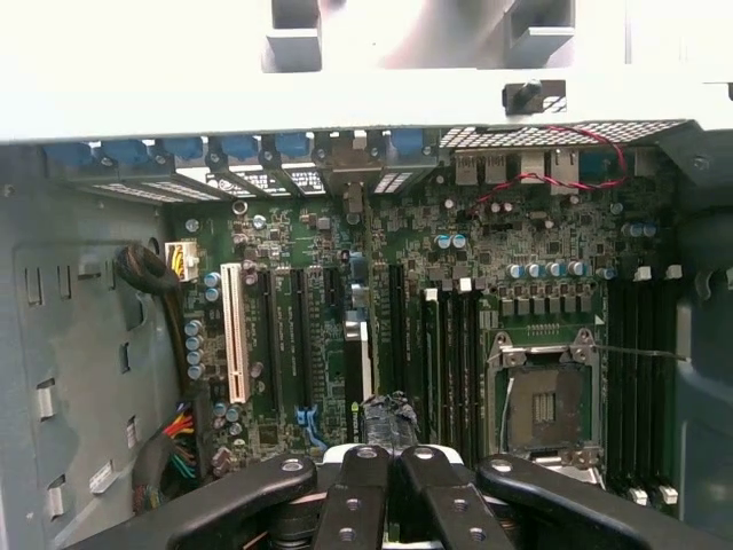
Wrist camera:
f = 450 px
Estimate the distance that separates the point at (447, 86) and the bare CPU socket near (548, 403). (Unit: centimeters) It comes to 23.7 centimeters.
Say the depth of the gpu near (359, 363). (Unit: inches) Somewhere near 8.7 inches.
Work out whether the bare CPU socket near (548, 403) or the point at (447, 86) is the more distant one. the bare CPU socket near (548, 403)
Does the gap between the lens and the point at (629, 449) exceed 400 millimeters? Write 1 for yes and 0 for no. 0
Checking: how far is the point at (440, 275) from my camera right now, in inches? The depth is 11.3 inches.
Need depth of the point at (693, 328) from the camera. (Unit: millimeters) Its depth is about 290 millimeters.
